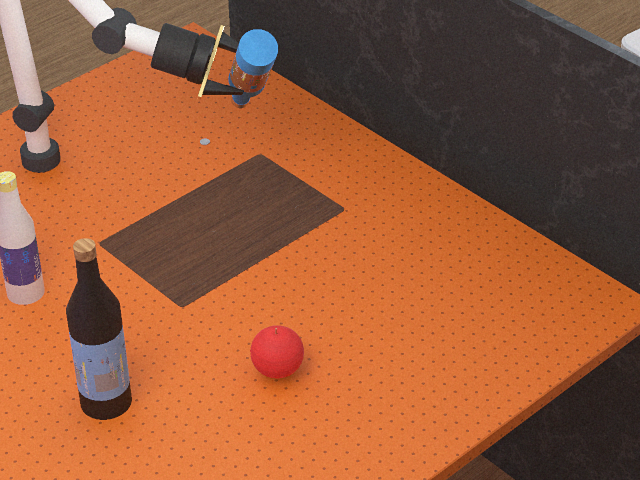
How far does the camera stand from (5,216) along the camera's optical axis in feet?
7.818

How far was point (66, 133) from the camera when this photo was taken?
111.64 inches

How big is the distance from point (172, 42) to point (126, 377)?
0.537 metres

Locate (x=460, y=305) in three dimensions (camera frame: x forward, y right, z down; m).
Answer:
(2.469, 0.221, 0.103)

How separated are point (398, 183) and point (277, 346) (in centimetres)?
52.0

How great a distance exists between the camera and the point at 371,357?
2.381 metres

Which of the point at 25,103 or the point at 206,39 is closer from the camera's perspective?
the point at 206,39

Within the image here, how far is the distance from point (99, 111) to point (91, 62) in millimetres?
1528

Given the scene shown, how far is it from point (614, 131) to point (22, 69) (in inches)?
38.68

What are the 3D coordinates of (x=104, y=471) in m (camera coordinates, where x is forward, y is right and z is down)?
(2.211, -0.304, 0.327)

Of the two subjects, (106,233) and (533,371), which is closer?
(533,371)

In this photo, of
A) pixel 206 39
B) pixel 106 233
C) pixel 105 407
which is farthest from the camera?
pixel 106 233

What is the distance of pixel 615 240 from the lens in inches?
103.28

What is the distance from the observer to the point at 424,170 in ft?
8.985

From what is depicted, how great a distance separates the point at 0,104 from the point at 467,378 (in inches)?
88.29

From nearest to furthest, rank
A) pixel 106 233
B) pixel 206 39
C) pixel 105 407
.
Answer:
pixel 105 407 < pixel 206 39 < pixel 106 233

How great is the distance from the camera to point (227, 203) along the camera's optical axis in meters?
2.672

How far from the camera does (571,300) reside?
2.475 meters

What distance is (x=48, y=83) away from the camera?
429.8 centimetres

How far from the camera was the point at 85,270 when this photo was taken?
6.998 feet

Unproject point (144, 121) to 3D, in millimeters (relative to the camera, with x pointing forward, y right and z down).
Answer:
(2861, -320, -216)

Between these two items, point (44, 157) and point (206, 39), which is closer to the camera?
point (206, 39)

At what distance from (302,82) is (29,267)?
86.6 centimetres
